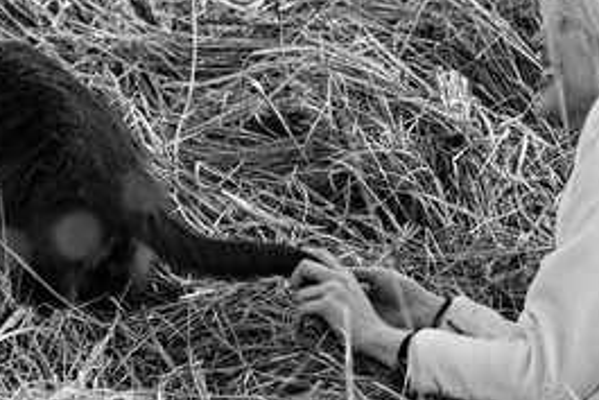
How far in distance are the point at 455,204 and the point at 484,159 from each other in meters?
0.15

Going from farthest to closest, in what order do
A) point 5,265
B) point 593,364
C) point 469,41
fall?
point 469,41
point 5,265
point 593,364

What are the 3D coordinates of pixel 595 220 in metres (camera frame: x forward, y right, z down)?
(2.62, 0.44, 0.03)

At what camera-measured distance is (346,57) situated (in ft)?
13.0

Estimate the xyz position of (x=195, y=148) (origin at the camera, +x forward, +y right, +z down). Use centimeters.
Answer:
(381, -22, -11)

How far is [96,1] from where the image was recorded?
4.22 metres

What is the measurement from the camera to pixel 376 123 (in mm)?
3800

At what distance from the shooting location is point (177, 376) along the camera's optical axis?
3135 mm

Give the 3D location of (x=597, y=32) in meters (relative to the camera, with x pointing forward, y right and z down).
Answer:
(2.80, 0.47, -0.27)

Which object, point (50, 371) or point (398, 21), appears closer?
point (50, 371)

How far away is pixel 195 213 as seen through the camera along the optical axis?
3.59 m

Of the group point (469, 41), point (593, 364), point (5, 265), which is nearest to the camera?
point (593, 364)

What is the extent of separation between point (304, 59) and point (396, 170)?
0.42m

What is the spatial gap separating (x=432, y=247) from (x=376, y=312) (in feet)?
1.58

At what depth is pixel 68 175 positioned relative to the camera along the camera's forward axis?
316 centimetres

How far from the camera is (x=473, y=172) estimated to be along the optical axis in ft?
12.2

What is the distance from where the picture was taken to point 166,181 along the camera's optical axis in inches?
143

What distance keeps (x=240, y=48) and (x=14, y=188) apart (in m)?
1.02

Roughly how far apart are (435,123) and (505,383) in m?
1.15

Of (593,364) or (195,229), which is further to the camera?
(195,229)

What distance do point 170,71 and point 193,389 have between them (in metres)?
1.17

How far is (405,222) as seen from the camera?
3.66 meters
